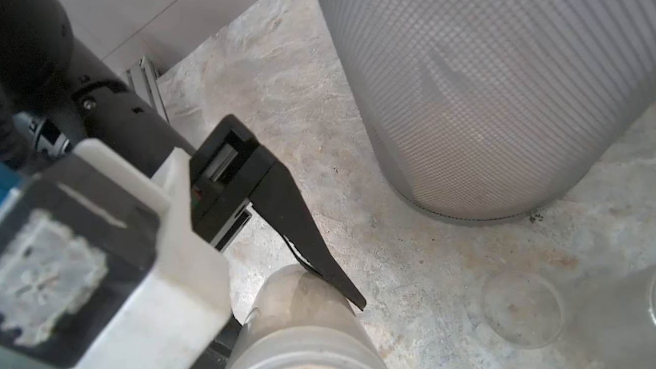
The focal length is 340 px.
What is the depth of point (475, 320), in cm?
31.8
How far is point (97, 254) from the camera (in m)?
0.065
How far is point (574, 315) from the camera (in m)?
0.293
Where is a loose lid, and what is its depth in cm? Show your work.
Position in the image: (521, 308)
Endpoints: (506, 341), (539, 275)
Size in the image = sqrt((539 - 506)**2 + (341 - 275)**2) = 74 px
Actual size ~ 6.5 cm
Distance = focal length * actual size / size in the image = 340 * 6.5 / 74 = 29.9 cm
